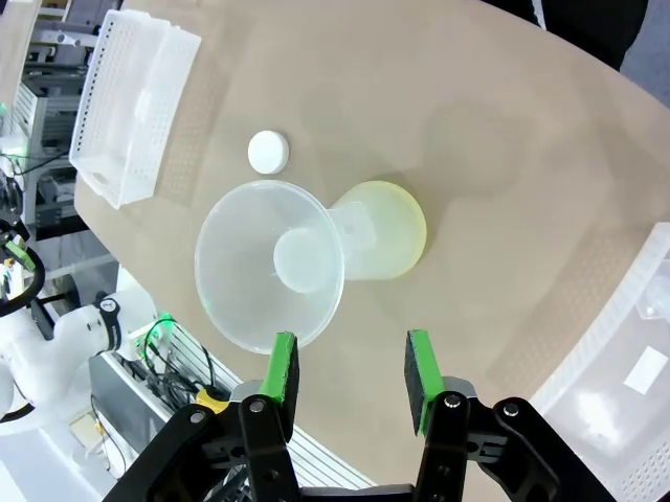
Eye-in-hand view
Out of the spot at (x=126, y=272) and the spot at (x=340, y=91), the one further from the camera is the spot at (x=126, y=272).
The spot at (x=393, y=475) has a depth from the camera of 465mm.
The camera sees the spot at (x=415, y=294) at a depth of 406mm.
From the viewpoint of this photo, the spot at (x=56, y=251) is 2517mm away.
